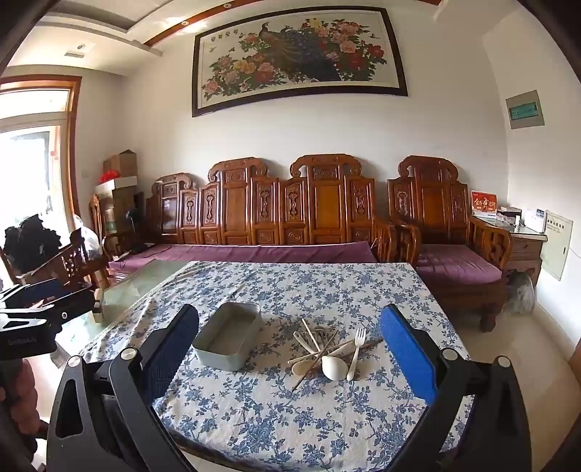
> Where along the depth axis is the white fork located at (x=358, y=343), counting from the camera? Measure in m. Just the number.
0.48
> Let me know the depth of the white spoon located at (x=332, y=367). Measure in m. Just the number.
0.40
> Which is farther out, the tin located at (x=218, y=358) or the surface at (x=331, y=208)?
surface at (x=331, y=208)
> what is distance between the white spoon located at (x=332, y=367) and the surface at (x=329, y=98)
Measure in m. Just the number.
1.70
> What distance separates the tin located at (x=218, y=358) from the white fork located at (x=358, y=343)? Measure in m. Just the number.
0.32
